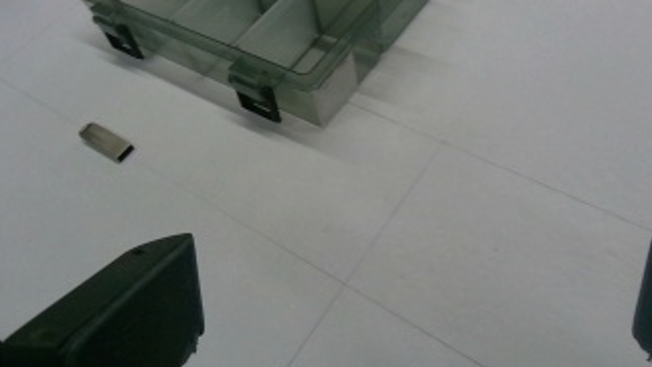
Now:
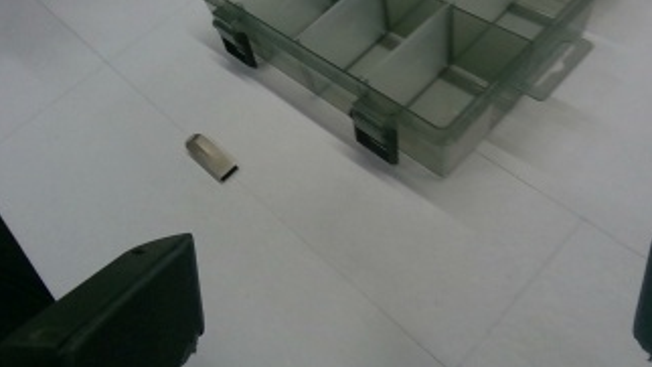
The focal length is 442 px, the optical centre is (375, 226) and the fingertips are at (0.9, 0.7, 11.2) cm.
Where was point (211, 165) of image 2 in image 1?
[106, 149]
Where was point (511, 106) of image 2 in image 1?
[375, 61]
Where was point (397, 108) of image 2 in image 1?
[269, 66]
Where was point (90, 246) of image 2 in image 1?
out of view
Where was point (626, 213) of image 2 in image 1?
[476, 132]
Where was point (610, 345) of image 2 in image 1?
[474, 234]
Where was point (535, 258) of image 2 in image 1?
[406, 179]
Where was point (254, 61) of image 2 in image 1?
[140, 53]
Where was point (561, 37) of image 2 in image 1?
out of view
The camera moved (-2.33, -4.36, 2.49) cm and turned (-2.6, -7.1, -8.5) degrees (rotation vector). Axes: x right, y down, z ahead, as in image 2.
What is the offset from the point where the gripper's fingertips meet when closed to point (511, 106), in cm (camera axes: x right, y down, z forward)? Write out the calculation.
Match in image 1: (375, 61)
Lens distortion: small
Without the rotation = (375, 61) rotated by (2.6, 7.1, 8.5) degrees = (457, 42)
Disparity in y = 42 - 106 = -64 px
Pixels from centre = 42 - 226 = -184 px
Depth = (focal length × move down - pixels from centre × move ahead) / disparity = (442 × (-4.36) - (-184) × 2.49) / (-64) = (-1927.12 - (-458.16)) / (-64) = -1468.96 / (-64) = 23.0 cm
Right of the camera = (x - centre x) × depth / focal length = (511 - 375) × 23.0 / 442 = 7.1 cm
Down from the camera = (y - centre y) × depth / focal length = (106 - 226) × 23.0 / 442 = -6.2 cm
From the fingertips = (right, down, depth) - fingertips = (7.1, -6.2, 23.0) - (0.9, 0.7, 11.2) = (6.2, -6.9, 11.8) cm
Between the fingers? no
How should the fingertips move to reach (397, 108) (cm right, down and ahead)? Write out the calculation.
Match in image 1: (269, 66)
Lens distortion: small
Without the rotation = (269, 66) rotated by (2.6, 7.1, 8.5) degrees = (350, 36)
Disparity in y = 36 - 108 = -72 px
Pixels from centre = 36 - 226 = -190 px
Depth = (focal length × move down - pixels from centre × move ahead) / disparity = (442 × (-4.36) - (-190) × 2.49) / (-72) = (-1927.12 - (-473.1)) / (-72) = -1454.02 / (-72) = 20.2 cm
Right of the camera = (x - centre x) × depth / focal length = (397 - 375) × 20.2 / 442 = 1.0 cm
Down from the camera = (y - centre y) × depth / focal length = (108 - 226) × 20.2 / 442 = -5.4 cm
From the fingertips = (right, down, depth) - fingertips = (1.0, -5.4, 20.2) - (0.9, 0.7, 11.2) = (0.1, -6.1, 9.0) cm
Between the fingers? no
